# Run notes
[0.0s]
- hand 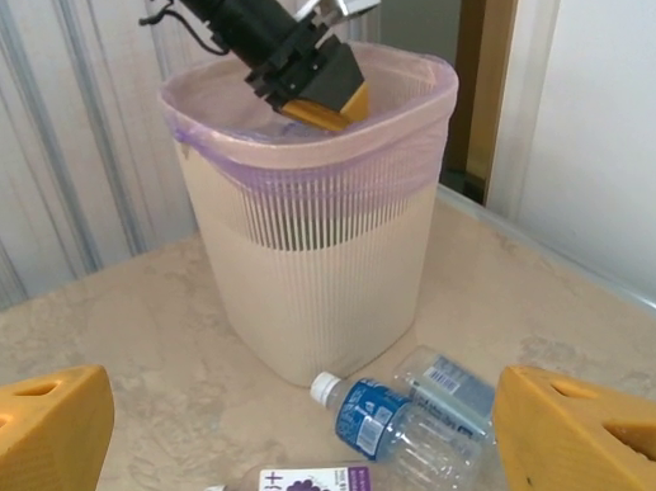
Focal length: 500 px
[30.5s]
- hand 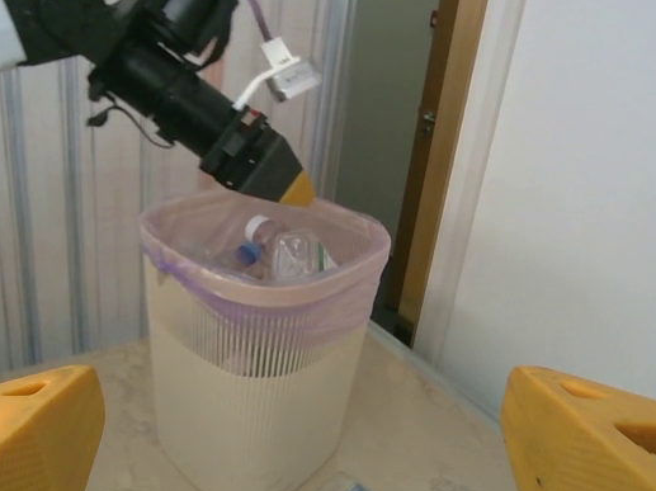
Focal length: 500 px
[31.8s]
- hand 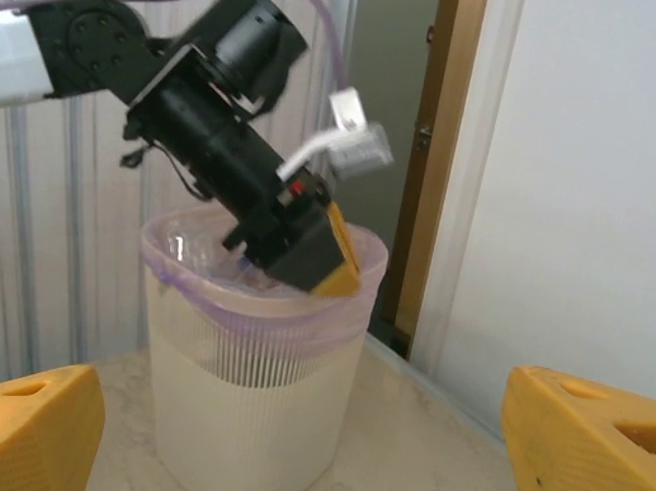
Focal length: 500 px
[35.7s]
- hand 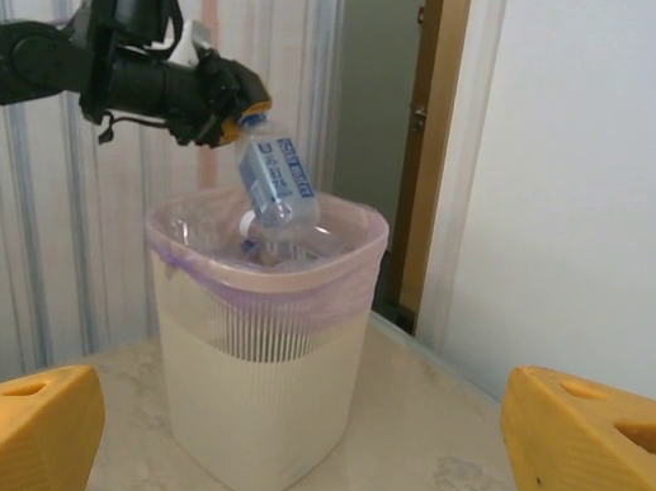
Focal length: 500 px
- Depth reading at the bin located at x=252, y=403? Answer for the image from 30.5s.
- 49.8 cm from the camera.
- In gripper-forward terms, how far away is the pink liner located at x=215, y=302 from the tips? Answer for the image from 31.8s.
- Something like 30.8 cm.
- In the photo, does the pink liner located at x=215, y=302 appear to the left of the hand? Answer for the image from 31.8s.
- Yes.
